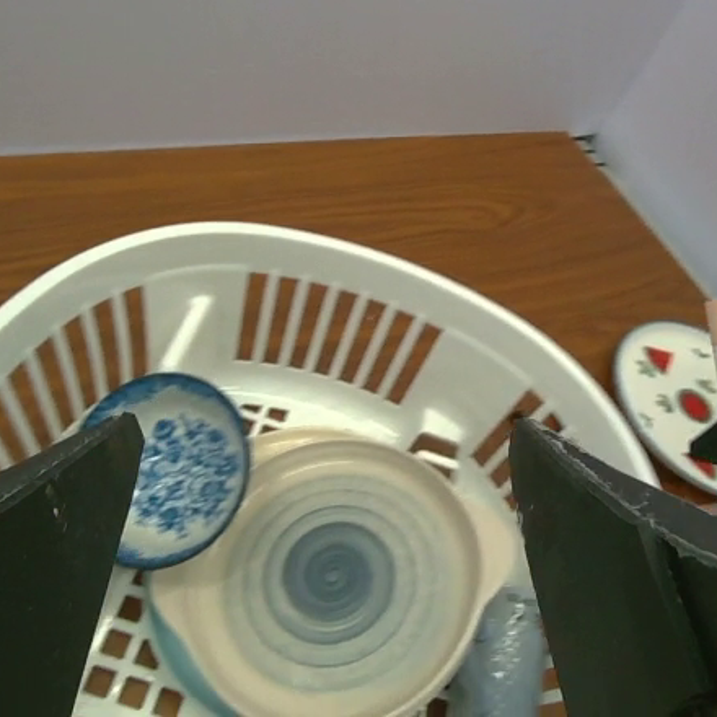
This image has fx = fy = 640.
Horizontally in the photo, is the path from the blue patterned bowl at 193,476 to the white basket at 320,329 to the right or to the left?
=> Right.
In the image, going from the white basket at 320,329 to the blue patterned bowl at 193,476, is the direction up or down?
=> Down.
